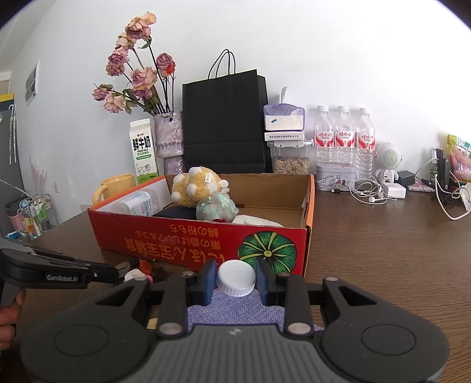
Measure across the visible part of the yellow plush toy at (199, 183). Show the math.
Real size ≈ 5.5 cm
Endpoints: (186, 188), (219, 176)
Size in pixels = √((219 − 186)² + (188 − 176)²) = 35 px
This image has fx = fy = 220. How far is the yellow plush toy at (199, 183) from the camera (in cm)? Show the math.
Distance = focal length × real size ÷ size in pixels = 220 × 5.5 ÷ 35 = 34.6 cm
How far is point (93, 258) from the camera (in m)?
0.29
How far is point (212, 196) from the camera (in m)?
0.34
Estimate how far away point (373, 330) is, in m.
0.05
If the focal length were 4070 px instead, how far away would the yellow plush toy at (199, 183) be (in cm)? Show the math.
Distance = focal length × real size ÷ size in pixels = 4070 × 5.5 ÷ 35 = 639.6 cm
